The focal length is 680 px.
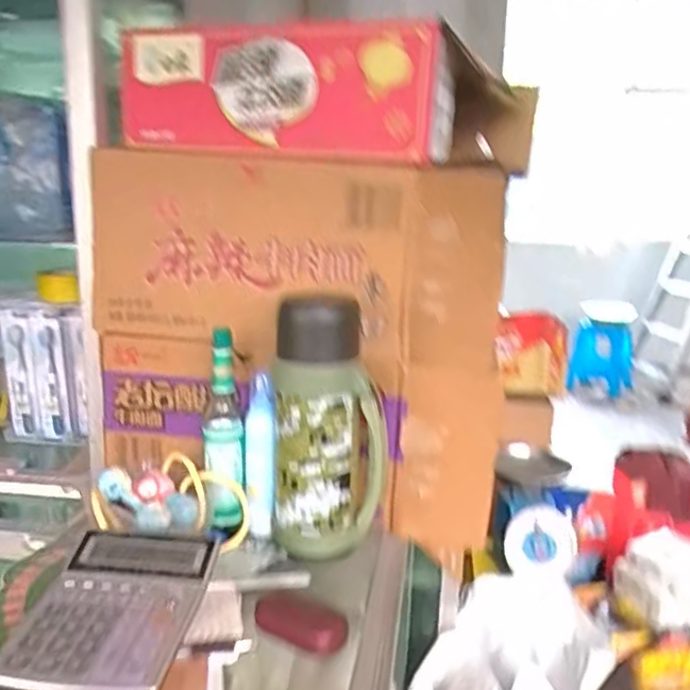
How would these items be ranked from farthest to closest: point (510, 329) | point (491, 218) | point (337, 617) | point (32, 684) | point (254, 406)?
1. point (510, 329)
2. point (254, 406)
3. point (491, 218)
4. point (337, 617)
5. point (32, 684)

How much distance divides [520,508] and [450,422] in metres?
1.118

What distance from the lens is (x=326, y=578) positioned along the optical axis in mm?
837

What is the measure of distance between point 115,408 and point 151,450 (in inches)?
2.68

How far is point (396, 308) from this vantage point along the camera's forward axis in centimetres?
73.9

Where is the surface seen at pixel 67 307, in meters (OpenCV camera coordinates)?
(-0.426, -0.057, 1.042)

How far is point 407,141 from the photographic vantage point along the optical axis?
0.694 m

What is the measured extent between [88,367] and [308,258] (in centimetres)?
47.7

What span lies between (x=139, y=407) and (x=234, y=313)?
176 mm

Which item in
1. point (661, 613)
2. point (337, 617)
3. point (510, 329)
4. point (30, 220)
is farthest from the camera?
point (510, 329)

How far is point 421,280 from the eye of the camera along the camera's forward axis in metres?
0.723

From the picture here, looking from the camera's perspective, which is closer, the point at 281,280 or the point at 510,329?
the point at 281,280

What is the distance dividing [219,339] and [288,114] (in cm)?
25.4

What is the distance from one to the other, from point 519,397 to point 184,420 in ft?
4.558

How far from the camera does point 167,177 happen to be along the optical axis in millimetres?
722

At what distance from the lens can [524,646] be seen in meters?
1.268

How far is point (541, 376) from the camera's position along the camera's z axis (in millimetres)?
1947

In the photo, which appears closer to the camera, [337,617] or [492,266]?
[337,617]

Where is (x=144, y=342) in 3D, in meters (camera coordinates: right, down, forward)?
(-0.238, -0.002, 0.804)

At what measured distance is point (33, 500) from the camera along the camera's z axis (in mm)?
967

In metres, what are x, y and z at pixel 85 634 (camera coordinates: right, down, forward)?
(-0.214, 0.239, 0.556)

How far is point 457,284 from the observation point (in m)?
0.705

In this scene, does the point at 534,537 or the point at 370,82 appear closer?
the point at 370,82
